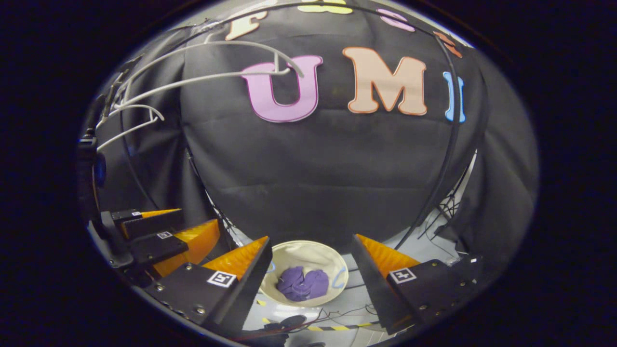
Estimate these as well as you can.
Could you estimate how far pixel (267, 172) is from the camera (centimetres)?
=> 62.5 centimetres
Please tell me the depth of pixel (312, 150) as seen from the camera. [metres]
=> 0.580 metres
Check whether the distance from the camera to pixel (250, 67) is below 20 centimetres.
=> No
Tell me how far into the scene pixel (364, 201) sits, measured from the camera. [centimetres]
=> 69.4 centimetres
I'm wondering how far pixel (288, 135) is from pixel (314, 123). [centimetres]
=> 10.8 centimetres
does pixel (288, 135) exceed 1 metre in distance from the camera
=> No
